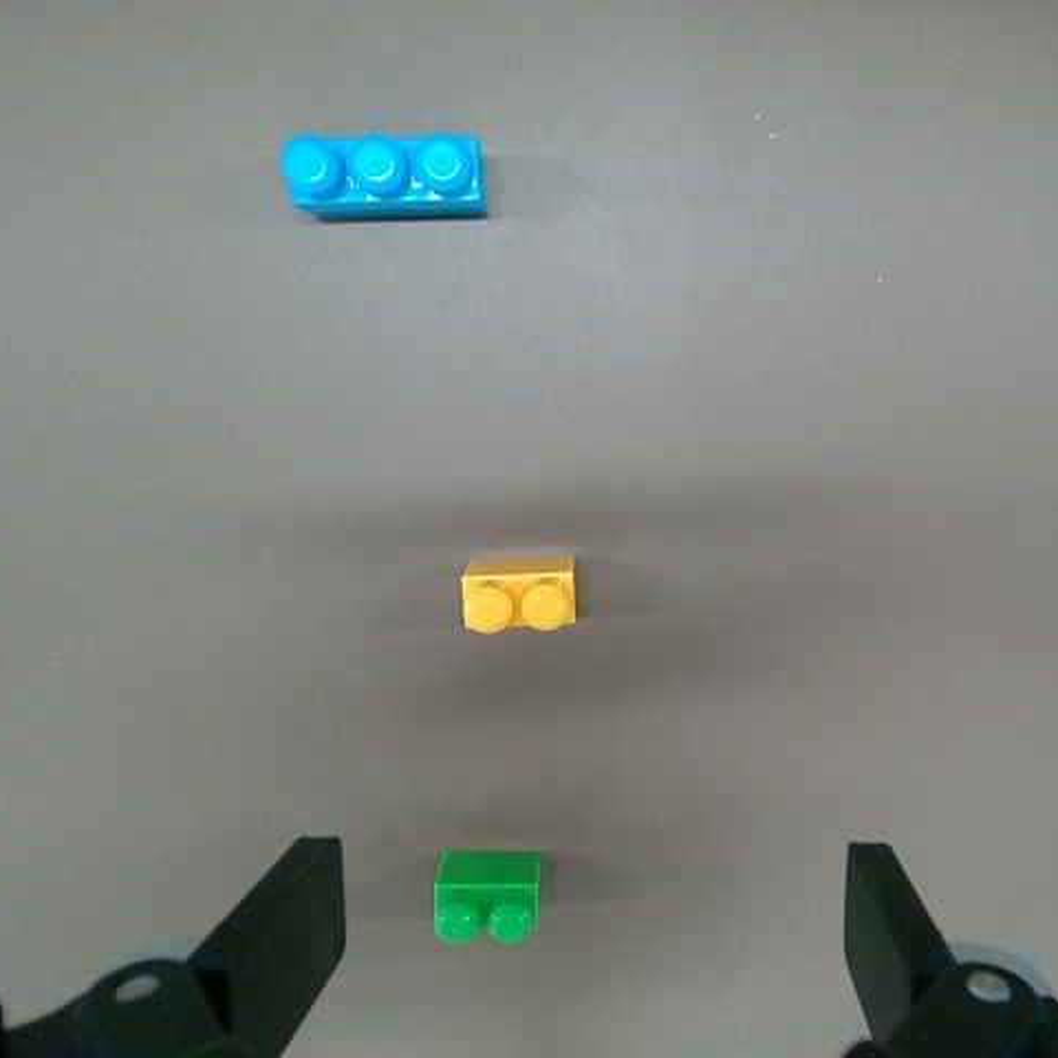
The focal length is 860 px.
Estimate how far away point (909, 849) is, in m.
0.59
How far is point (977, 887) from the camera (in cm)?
59.7
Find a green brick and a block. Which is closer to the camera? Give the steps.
Green brick: at (486, 891), depth ≈ 51.8 cm
Block: at (373, 177), depth ≈ 41.7 cm
Comparison: 41.7 < 51.8
Closer: block
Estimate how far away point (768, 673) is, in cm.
54.6
